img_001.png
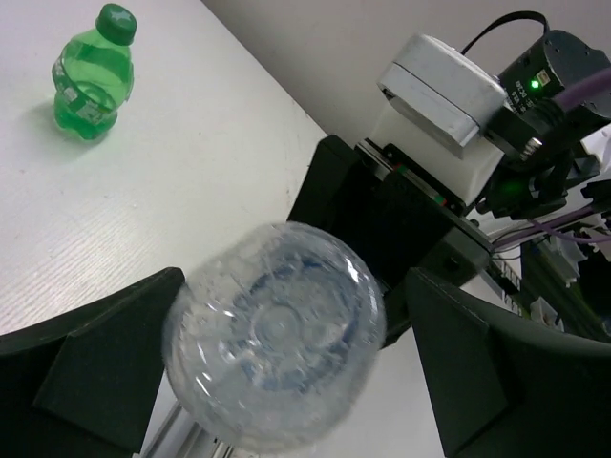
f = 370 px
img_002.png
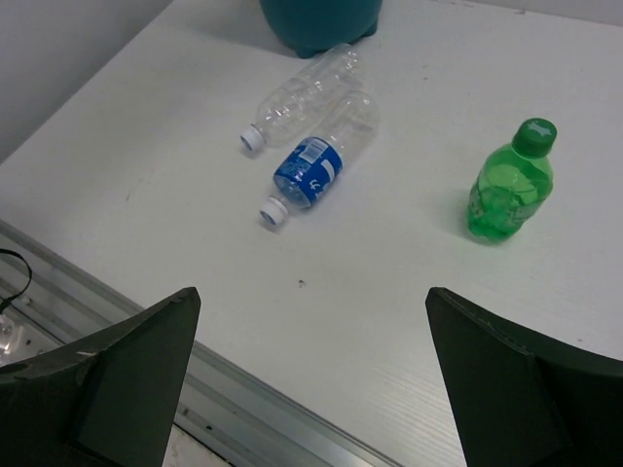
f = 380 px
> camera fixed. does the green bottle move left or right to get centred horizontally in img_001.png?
right
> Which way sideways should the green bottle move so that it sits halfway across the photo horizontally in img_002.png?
left
